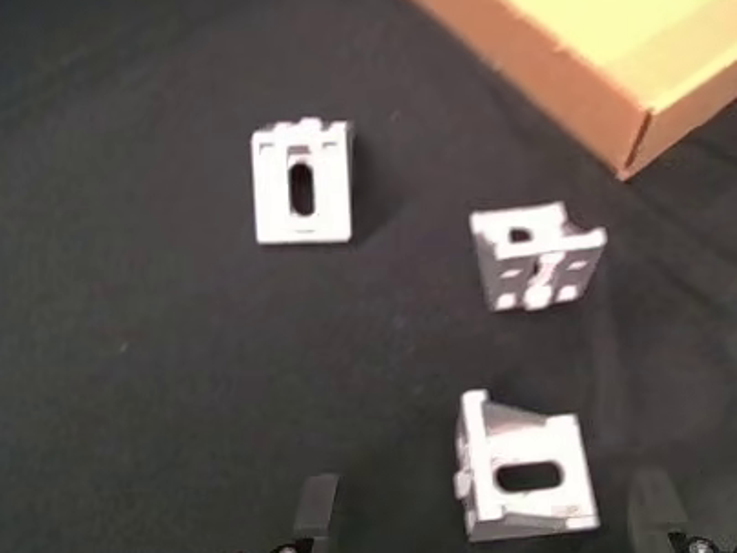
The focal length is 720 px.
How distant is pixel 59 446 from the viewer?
0.242 m

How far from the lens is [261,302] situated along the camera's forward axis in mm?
263

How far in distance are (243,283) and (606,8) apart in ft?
0.698

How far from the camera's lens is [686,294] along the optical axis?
0.257 metres

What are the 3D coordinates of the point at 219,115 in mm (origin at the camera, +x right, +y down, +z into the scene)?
(-62, -67, 304)

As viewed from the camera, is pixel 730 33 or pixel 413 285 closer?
pixel 413 285

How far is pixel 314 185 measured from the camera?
0.266 meters

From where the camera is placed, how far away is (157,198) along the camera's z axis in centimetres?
28.6

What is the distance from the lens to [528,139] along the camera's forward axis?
0.961 ft

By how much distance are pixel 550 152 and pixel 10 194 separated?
8.43 inches

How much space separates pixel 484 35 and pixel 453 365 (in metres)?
0.148

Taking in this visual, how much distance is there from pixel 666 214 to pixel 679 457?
0.096 meters

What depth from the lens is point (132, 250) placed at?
0.275m

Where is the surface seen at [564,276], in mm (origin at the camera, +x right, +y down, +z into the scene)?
(67, 0, 240)

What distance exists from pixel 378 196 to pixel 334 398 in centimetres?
8.3

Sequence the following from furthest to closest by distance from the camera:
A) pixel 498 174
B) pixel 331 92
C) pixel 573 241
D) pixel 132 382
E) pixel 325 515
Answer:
1. pixel 331 92
2. pixel 498 174
3. pixel 132 382
4. pixel 573 241
5. pixel 325 515

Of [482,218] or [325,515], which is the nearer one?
[325,515]

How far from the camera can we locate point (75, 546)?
22.7 centimetres

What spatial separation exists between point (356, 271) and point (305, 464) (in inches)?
2.82

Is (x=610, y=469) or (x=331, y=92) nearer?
(x=610, y=469)

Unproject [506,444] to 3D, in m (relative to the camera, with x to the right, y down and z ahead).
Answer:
(0.043, 0.052, 0.223)

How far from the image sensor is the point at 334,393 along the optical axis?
246 millimetres

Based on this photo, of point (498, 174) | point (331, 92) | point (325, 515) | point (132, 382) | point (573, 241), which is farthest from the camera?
point (331, 92)
